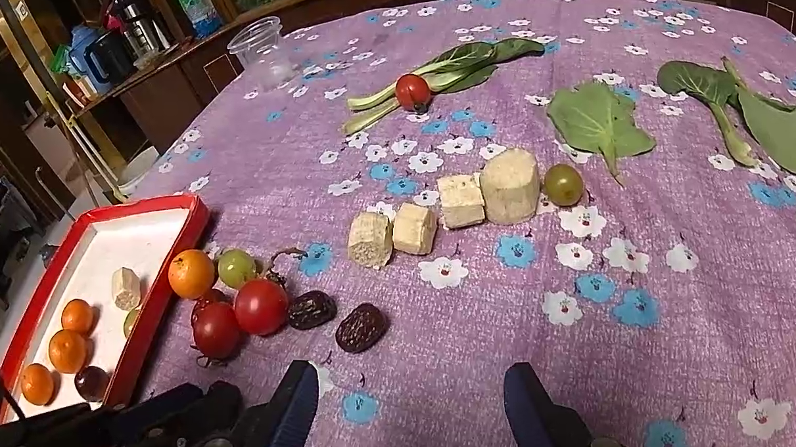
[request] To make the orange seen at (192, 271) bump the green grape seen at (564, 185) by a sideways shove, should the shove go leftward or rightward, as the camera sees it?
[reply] rightward
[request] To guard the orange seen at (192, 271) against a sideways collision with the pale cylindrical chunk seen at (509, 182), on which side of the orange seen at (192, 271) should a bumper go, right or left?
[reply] right
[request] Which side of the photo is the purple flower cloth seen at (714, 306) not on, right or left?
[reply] left
